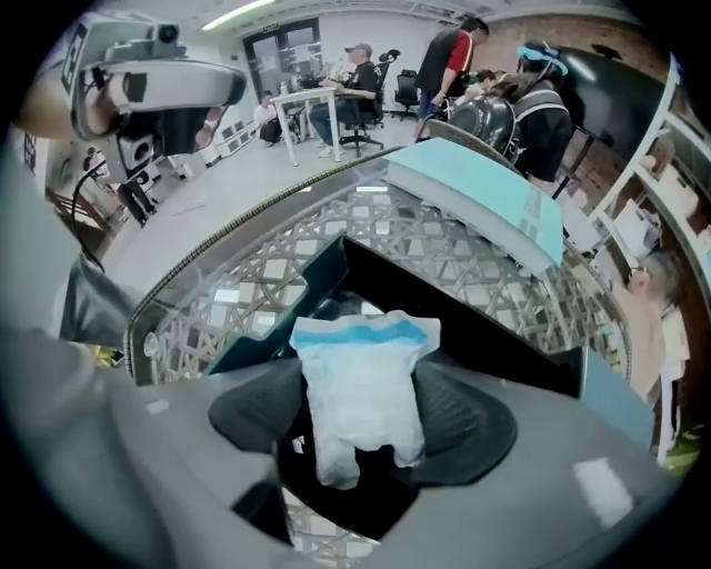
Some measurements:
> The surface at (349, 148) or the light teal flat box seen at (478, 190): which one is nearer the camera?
the light teal flat box seen at (478, 190)
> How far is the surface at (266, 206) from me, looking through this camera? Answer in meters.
0.205 meters
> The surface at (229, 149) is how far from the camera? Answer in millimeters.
2114 millimeters
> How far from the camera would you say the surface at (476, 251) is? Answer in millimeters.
177 millimeters
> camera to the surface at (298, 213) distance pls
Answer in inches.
8.2 inches
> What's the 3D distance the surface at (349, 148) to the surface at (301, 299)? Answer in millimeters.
2398 millimeters
